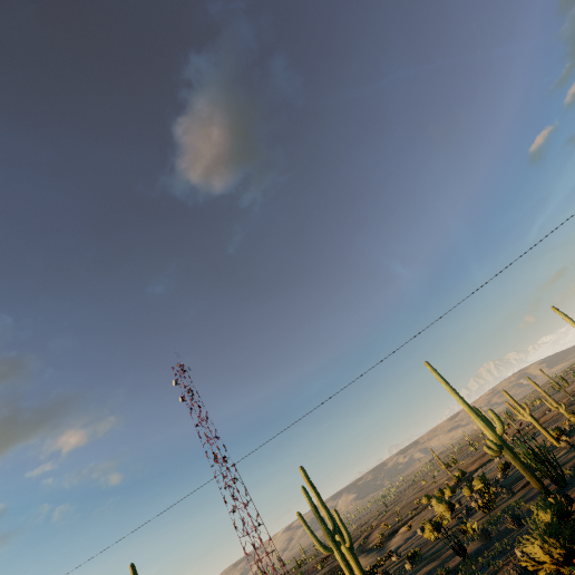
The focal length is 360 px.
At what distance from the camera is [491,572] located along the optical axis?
17430 millimetres

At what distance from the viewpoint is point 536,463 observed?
24.2 meters

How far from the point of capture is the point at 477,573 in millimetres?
17950

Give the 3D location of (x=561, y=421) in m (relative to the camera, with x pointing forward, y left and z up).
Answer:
(66.61, -48.47, -24.14)

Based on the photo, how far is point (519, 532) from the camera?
20.6 metres

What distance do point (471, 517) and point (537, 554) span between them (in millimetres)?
25282

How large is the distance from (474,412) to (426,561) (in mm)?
12625

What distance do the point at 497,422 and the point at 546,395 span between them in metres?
31.7

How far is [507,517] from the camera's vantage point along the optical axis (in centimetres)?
2186

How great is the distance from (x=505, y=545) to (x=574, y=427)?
38.6 meters

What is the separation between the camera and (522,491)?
30.1 metres

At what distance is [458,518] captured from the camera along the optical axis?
34100 millimetres

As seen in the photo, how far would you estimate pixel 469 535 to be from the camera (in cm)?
2600

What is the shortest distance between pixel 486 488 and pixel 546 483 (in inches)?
489

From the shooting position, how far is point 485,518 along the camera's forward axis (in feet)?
94.7

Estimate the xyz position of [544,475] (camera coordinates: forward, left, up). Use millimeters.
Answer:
(24146, -16555, -12262)

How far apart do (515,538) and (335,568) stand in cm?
7005

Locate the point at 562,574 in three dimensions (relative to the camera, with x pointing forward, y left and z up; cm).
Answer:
(1237, -907, -958)
